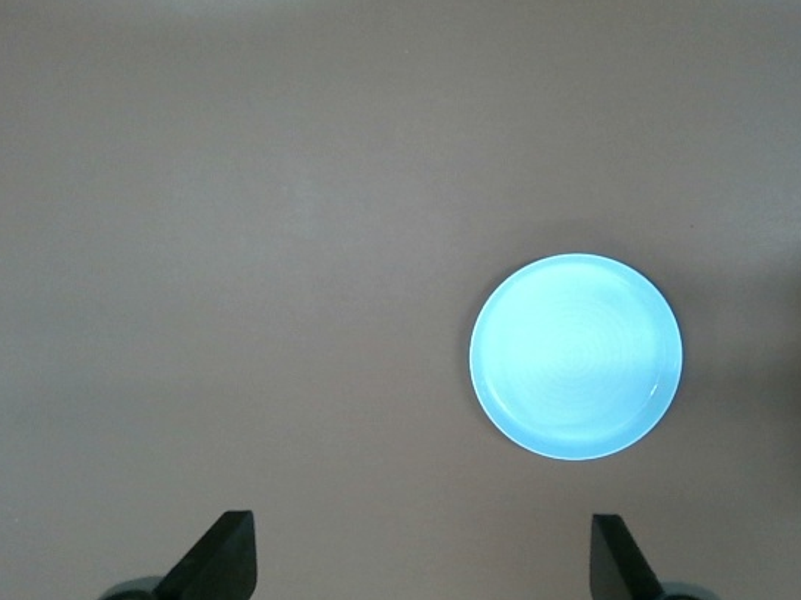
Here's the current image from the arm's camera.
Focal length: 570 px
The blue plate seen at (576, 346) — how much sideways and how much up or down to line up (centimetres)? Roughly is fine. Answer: 12 cm right / 2 cm up
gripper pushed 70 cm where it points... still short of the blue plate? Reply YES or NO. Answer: NO
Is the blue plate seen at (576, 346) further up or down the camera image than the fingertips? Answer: up
